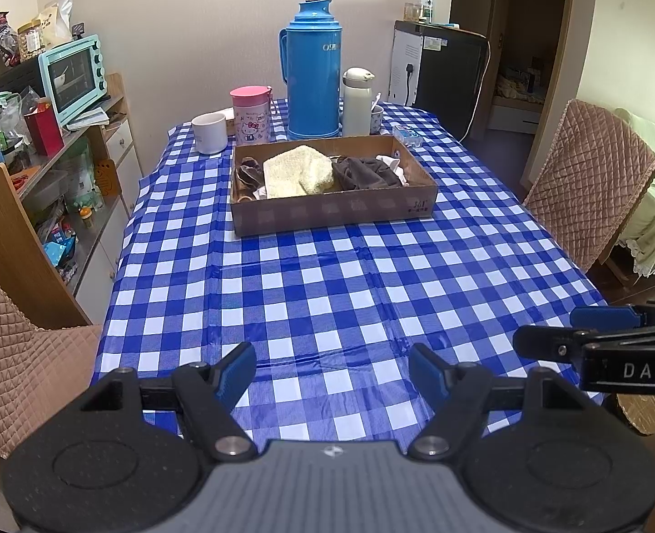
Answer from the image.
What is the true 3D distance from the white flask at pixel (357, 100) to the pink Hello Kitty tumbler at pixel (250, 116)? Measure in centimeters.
roughly 24.5cm
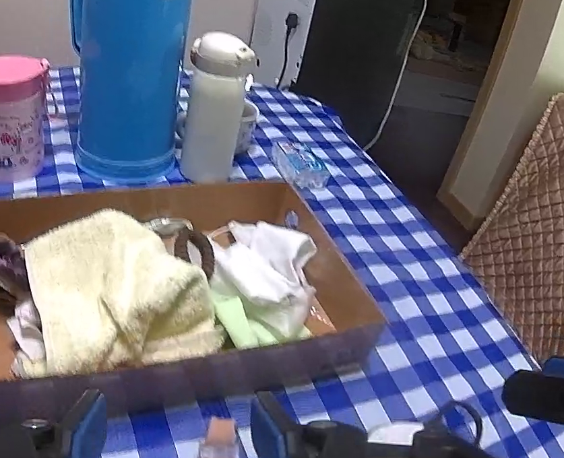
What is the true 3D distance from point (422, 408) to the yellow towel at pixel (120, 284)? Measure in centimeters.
roughly 29.2cm
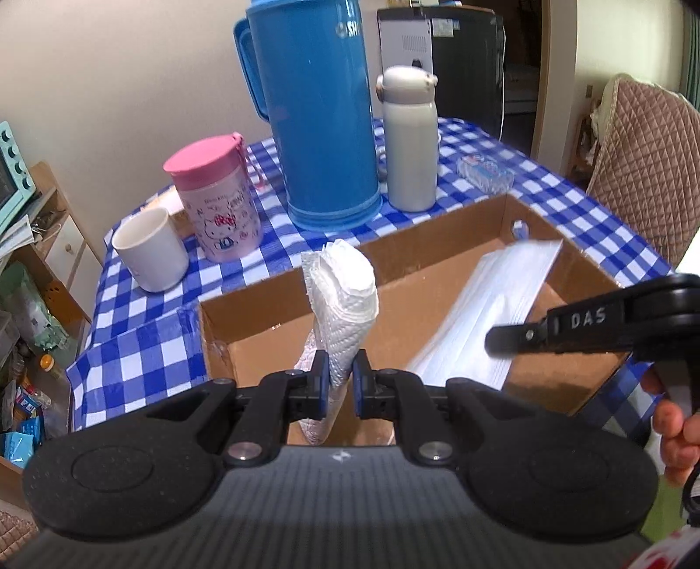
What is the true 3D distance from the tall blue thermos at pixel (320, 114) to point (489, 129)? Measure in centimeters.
roughly 82.6cm
